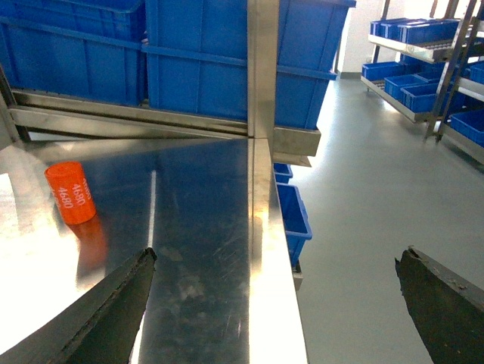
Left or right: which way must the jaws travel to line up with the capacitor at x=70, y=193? Left
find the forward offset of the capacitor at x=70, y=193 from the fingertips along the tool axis 0.287 m
